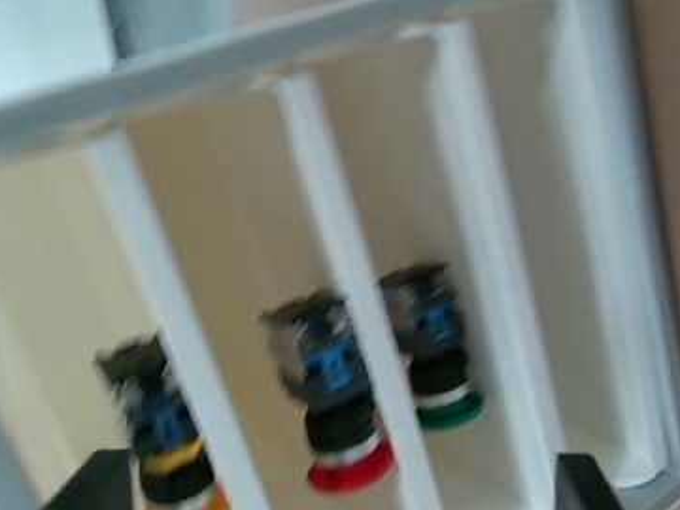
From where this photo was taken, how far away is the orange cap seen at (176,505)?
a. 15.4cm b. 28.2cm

b.

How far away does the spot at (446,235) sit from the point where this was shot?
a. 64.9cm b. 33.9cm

b.

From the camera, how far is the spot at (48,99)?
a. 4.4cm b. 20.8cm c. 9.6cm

b.

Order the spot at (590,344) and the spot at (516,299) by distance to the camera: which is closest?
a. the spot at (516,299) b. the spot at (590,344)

a.

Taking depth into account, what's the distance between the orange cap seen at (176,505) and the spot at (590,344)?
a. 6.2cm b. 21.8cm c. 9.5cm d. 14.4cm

b.

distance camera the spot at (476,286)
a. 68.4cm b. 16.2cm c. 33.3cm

c.

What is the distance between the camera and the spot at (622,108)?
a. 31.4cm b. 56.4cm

a.

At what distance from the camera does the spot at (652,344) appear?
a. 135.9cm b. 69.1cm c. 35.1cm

c.

